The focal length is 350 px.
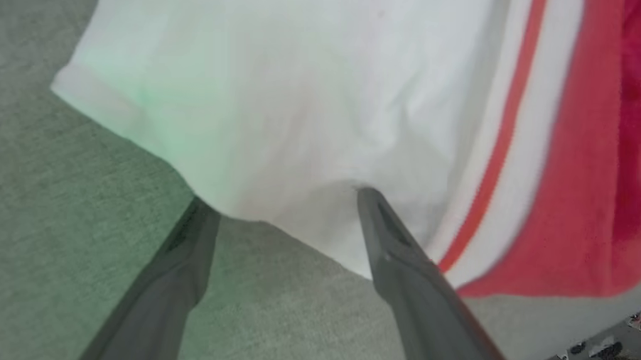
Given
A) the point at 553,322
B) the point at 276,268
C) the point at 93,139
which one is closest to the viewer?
the point at 93,139

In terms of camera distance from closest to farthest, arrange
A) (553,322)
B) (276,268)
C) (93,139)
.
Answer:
1. (93,139)
2. (276,268)
3. (553,322)

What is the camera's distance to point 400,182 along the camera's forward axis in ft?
0.35

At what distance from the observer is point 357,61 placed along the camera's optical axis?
0.09 metres

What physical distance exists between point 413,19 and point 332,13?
0.076 feet

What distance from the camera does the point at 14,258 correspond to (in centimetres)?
9.0

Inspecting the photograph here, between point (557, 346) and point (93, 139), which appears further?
point (557, 346)

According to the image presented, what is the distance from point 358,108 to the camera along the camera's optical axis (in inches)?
3.85

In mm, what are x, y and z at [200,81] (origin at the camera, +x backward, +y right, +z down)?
(-83, -30, -25)

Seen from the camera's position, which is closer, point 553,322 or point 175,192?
point 175,192

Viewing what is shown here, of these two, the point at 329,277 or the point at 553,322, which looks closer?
the point at 329,277

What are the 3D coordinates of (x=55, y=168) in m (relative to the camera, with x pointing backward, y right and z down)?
(-0.085, -0.069, -0.003)

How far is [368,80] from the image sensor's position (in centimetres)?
9.6

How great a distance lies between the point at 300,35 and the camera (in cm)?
8.7

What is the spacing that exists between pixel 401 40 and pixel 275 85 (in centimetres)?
3.7

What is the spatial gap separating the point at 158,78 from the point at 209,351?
8.8 cm

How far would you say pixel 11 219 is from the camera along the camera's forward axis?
0.283 ft

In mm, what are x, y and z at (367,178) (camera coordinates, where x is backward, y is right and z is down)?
(-105, 14, 0)

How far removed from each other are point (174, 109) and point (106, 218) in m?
0.04

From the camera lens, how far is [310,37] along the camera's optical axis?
0.09 metres

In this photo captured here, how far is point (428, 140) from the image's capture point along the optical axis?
0.10m

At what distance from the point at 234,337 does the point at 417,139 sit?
0.09m
